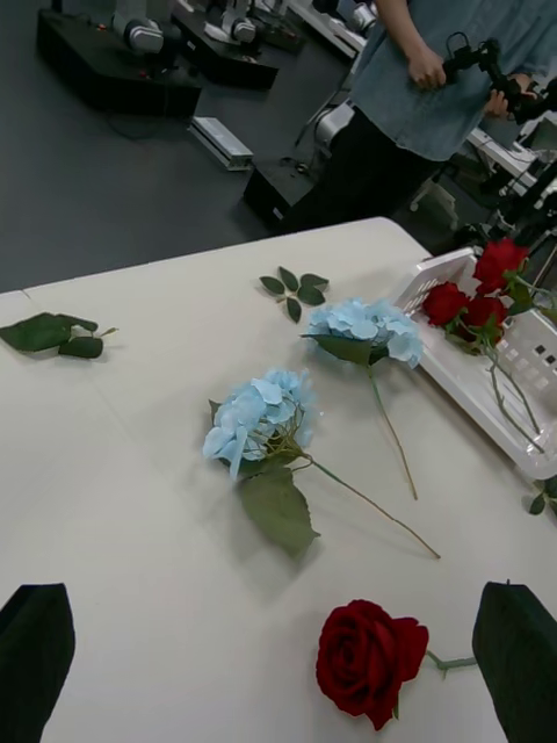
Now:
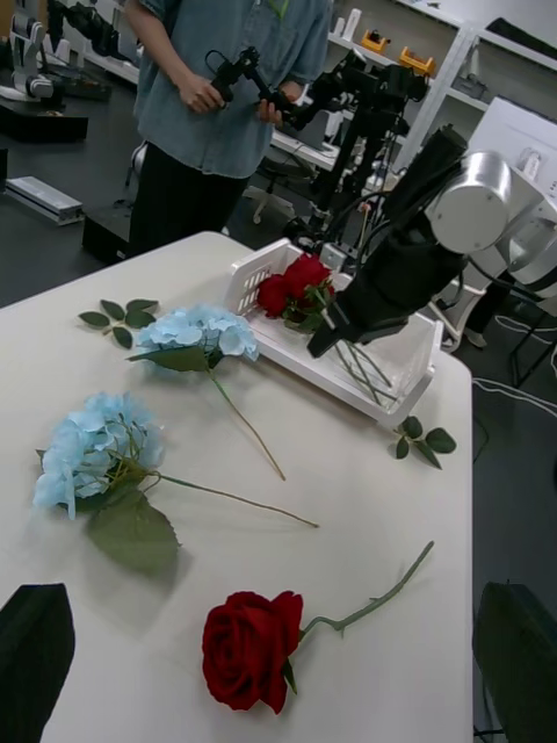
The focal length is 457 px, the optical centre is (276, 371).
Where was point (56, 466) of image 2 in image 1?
[231, 424]
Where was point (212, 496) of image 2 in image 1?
[348, 493]
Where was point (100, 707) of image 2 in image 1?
[226, 656]
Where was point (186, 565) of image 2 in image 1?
[315, 553]
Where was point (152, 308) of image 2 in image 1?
[323, 286]
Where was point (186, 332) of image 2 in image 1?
[361, 325]
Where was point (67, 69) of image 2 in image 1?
[270, 15]
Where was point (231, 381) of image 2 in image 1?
[384, 381]
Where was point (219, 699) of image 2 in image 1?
[327, 693]
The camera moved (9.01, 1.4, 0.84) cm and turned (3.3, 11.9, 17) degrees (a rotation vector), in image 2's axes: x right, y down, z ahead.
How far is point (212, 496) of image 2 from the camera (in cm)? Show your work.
Same point in image 1: (348, 493)
Lens distortion: small
Corrected for the turn = (348, 493) rotated by (-3.3, -11.9, -17) degrees = (290, 506)
Shift in x = 290 − 212 = 78 px
Pixels from centre = 290 − 276 = 14 px
Depth = (focal length × move right − pixels from centre × move ahead) / shift = (457 × 9.01 − 14 × 0.84) / 78 = (4117.57 − 11.76) / 78 = 4105.81 / 78 = 52.6 cm
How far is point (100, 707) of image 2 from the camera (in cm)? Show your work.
Same point in image 1: (226, 656)
Lens distortion: too large to triangulate
Depth ≈ 33.5 cm
